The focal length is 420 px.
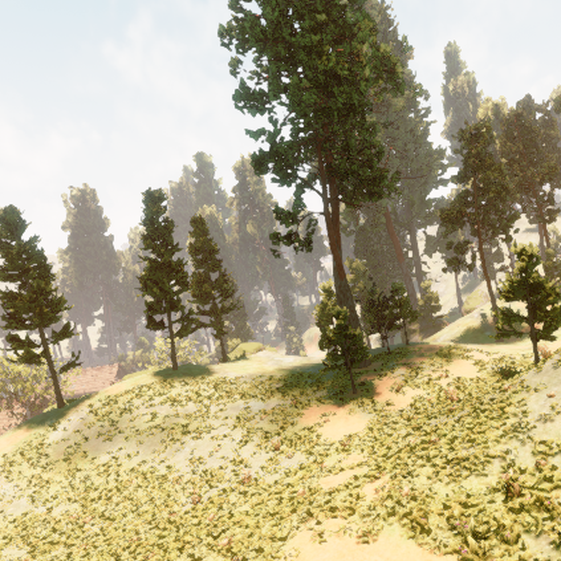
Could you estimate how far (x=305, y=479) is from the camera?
19698 mm

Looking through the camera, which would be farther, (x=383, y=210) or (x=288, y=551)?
(x=383, y=210)

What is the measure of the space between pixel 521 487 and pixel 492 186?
3874cm

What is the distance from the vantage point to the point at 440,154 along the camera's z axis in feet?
246

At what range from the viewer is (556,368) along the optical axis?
15778 millimetres

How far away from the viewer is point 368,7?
7301 centimetres

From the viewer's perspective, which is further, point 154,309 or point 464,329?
point 464,329

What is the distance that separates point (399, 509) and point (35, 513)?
23828mm

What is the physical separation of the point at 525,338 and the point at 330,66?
1297 inches

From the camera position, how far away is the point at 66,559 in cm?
1958

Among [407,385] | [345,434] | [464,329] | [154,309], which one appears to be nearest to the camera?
[345,434]

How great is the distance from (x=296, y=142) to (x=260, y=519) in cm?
3034

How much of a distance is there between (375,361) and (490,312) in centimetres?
2418

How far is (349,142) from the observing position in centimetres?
3329

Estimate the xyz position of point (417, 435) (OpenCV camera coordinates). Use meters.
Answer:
(6.20, 6.99, 18.23)

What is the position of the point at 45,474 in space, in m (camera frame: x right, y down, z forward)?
(-15.36, 12.99, 30.39)

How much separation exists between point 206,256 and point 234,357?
1342 centimetres

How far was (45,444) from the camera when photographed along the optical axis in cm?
3259

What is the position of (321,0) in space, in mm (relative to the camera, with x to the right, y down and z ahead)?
(3382, -21489, 33111)

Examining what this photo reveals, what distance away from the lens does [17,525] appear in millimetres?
25934

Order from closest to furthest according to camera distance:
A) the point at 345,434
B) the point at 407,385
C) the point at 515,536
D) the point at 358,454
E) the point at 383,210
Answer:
the point at 515,536
the point at 358,454
the point at 345,434
the point at 407,385
the point at 383,210

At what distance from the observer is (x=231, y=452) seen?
85.1 feet
